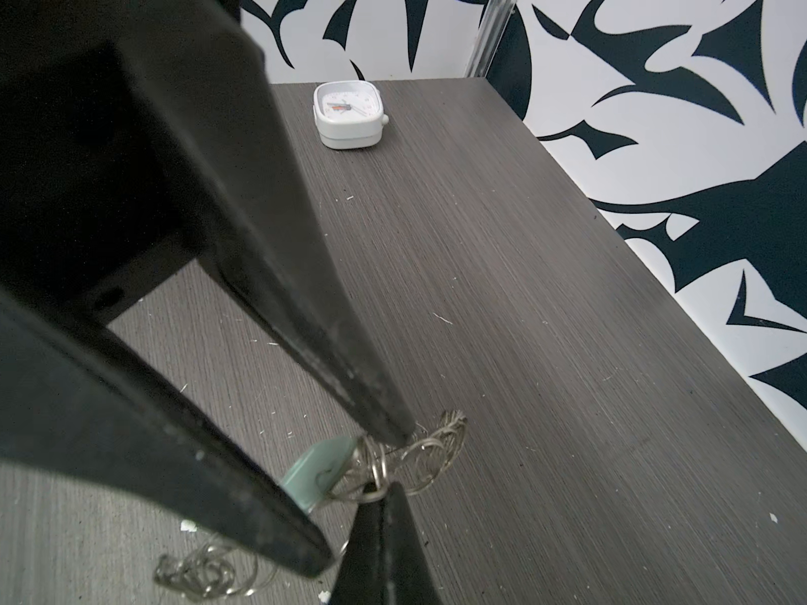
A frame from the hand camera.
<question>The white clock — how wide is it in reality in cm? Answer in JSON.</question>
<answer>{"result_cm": 9.3}</answer>
